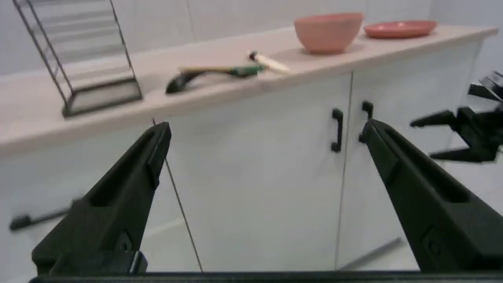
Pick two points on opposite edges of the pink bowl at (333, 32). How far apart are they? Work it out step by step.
Real span ~ 12.8 cm
Edges: (297, 34), (358, 32)
Span in pixels = sqrt((358 - 297)**2 + (34 - 32)**2) = 61 px
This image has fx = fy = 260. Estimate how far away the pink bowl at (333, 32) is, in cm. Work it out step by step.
Depth = focal length * real span / span in pixels = 260 * 12.8 / 61 = 54.6 cm
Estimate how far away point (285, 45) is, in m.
0.753
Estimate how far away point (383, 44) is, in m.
0.610
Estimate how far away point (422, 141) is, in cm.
73.2
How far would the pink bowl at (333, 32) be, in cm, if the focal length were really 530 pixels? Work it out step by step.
Depth = focal length * real span / span in pixels = 530 * 12.8 / 61 = 111.2 cm
